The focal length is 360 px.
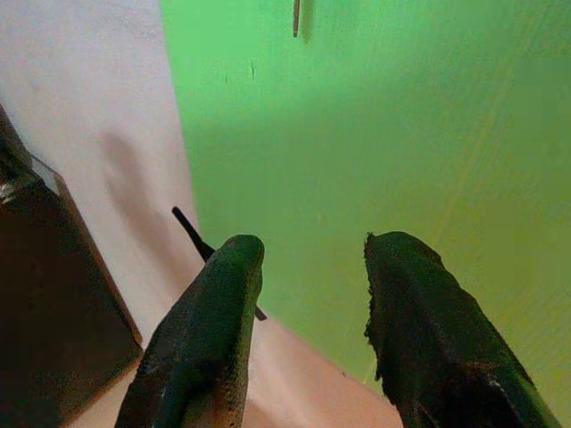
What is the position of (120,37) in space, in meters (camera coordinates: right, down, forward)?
(-0.102, -0.107, 0.223)

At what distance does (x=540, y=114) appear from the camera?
101 millimetres

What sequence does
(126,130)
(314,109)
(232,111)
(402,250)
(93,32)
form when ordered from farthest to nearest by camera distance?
1. (126,130)
2. (93,32)
3. (232,111)
4. (314,109)
5. (402,250)

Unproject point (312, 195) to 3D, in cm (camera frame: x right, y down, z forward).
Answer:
(1.3, -0.7, 17.9)

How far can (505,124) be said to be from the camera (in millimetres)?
107

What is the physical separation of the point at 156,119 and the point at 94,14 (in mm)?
73

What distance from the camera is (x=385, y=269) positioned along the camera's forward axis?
0.279 feet

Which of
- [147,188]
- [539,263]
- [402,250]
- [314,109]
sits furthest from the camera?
[147,188]

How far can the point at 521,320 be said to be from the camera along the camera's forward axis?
0.134m

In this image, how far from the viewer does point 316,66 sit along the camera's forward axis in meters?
0.140

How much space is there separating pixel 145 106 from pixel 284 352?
225 millimetres

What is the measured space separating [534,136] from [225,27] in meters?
0.128

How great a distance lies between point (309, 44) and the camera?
13.7 cm

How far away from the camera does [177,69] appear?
200 mm

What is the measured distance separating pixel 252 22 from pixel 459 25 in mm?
82

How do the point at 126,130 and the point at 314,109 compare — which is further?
the point at 126,130

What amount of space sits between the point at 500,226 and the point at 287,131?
3.75 inches

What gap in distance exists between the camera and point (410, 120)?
4.96 inches

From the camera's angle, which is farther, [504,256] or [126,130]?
[126,130]

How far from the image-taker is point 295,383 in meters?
0.335

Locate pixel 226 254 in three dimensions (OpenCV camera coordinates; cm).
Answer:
(-1.4, 1.0, 8.3)

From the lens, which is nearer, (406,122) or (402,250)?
(402,250)

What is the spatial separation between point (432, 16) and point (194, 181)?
0.631 ft
